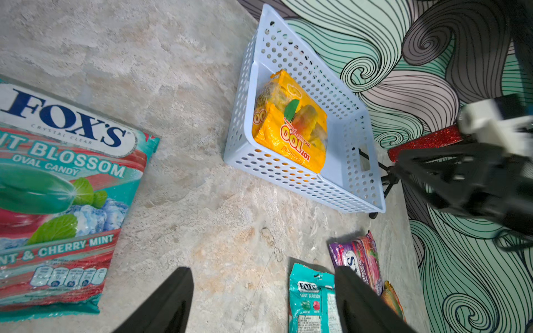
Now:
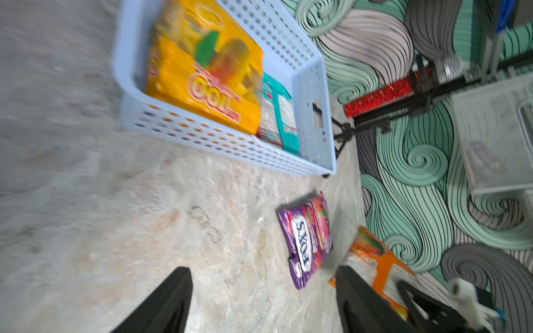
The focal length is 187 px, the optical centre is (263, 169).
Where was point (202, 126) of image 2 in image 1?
[282, 164]
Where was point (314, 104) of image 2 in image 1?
[360, 149]
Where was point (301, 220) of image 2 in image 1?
[352, 255]
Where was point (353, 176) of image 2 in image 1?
[401, 221]
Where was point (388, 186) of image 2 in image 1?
[444, 235]
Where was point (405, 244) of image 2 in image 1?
[474, 307]
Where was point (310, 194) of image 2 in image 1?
[357, 233]
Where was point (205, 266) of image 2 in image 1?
[271, 281]
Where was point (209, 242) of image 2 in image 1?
[274, 260]
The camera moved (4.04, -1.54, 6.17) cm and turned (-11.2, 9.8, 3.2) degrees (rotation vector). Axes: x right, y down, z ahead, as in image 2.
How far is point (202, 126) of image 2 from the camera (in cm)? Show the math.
Match in image 1: (282, 164)
Lens distortion: small
With the camera's turn undone = (282, 164) rotated by (11.2, -9.8, -3.2) degrees = (249, 127)
Shift in x = 249 − 202 = 47 px
Pixels from centre = 249 − 263 = -14 px
Depth = (focal length × move right − pixels from centre × move ahead) / shift = (187 × 4.04 − (-14) × 6.17) / 47 = (755.48 − (-86.38)) / 47 = 841.86 / 47 = 17.9 cm
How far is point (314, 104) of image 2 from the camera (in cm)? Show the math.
Match in image 1: (360, 149)
Lens distortion: small
With the camera's turn undone = (360, 149) rotated by (11.2, -9.8, -3.2) degrees = (323, 109)
Shift in x = 323 − 314 = 9 px, too small to triangulate
Depth by eye ≈ 41.9 cm
